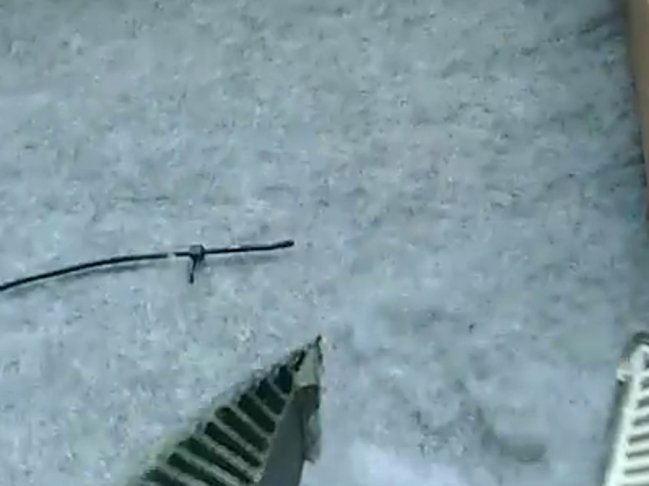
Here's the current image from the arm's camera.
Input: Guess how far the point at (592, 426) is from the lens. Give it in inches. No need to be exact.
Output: 8
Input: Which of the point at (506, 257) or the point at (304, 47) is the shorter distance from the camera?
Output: point at (506, 257)
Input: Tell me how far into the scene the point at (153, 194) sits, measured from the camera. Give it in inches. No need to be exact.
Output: 11
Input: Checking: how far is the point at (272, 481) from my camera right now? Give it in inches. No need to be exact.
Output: 4
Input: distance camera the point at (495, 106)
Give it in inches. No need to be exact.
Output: 10
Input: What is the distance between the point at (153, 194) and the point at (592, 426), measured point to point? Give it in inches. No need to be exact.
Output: 7
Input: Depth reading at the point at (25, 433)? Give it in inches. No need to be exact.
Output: 10
